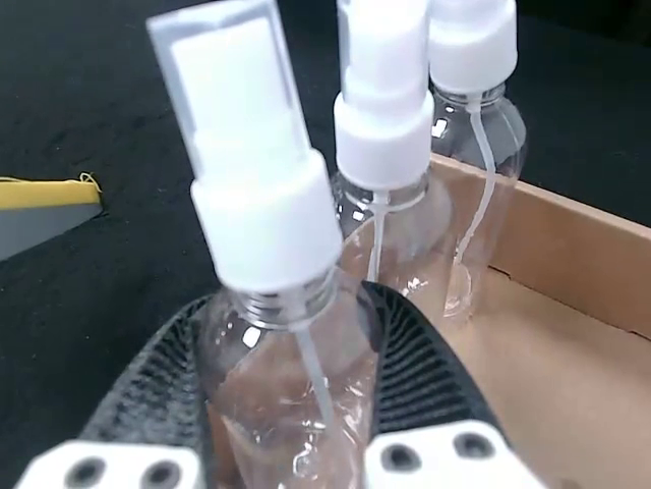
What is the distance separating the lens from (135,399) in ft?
0.293

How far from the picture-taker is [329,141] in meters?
0.276

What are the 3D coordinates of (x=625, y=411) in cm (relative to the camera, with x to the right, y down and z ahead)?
(11.5, 6.4, 17.4)

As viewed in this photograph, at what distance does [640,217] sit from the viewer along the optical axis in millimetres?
229

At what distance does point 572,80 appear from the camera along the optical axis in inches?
11.79

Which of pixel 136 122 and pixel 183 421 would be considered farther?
pixel 136 122

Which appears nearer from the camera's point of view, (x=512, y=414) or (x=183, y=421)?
(x=183, y=421)

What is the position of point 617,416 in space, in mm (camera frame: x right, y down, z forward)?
(112, 66, 173)

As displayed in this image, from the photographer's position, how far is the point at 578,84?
11.68 inches

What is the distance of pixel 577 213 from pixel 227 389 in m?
0.136

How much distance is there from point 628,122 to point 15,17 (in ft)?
1.701

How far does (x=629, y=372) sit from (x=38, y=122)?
0.369 metres

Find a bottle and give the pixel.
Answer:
(267, 243)

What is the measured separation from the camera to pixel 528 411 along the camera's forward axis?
7.04 inches

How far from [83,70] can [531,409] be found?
14.70 inches

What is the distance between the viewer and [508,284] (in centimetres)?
21.1

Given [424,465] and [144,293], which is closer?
[424,465]

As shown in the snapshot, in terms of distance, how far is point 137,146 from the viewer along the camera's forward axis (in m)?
0.292
